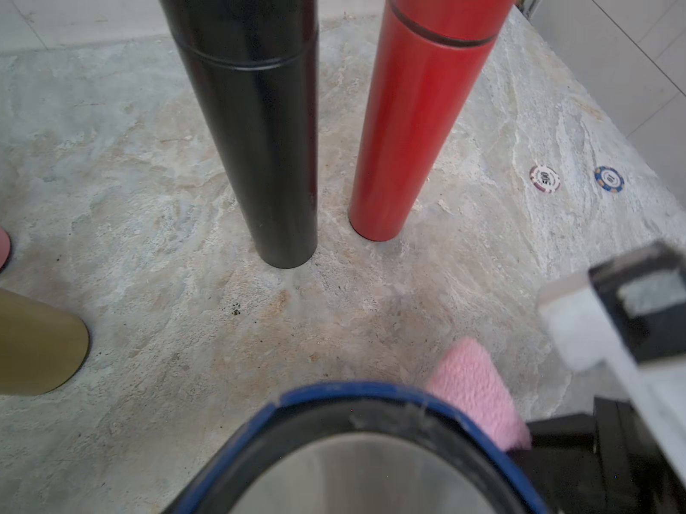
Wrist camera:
Farther one, the spot at pixel (85, 46) or the spot at pixel (525, 279)?
spot at pixel (85, 46)
Estimate depth: the spot at pixel (16, 204). Answer in inches. Leave out the unit.
11.8
Which sits closer to the camera, the spot at pixel (300, 68) or the spot at pixel (631, 264), in this frame?
spot at pixel (631, 264)
Less than 5 inches from the camera: is that where the spot at pixel (104, 178) is?
No.
What distance separates the spot at pixel (62, 213) from the camera, in inches? Leave out the unit.
11.8
